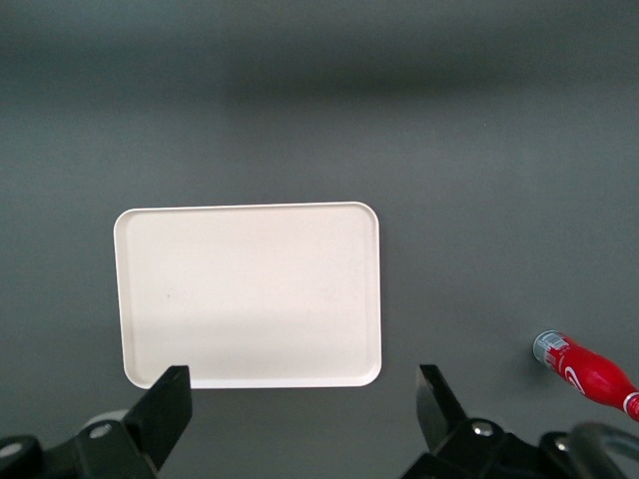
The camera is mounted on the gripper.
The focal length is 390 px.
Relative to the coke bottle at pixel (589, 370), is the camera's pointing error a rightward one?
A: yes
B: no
B: no
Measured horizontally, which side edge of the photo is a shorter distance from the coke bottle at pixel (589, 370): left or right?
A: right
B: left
A: right
